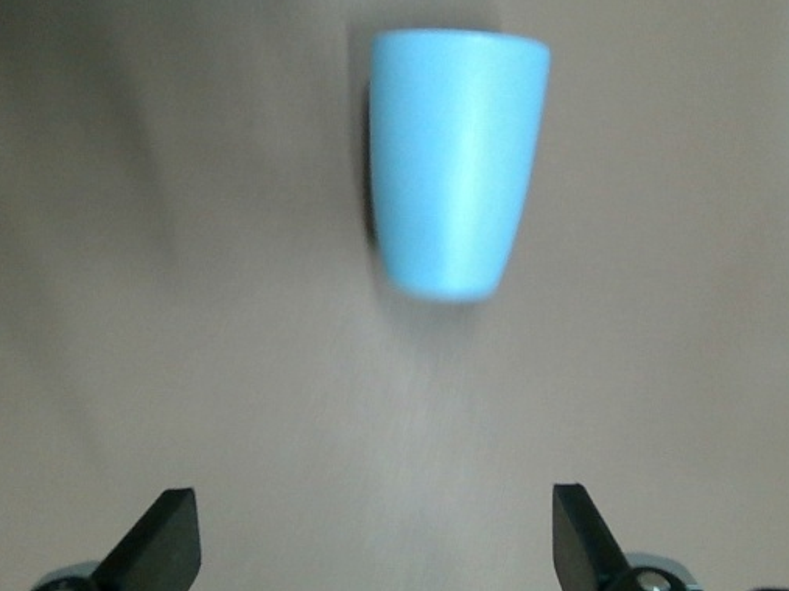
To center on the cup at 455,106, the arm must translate right.
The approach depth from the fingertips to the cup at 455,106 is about 0.087 metres.
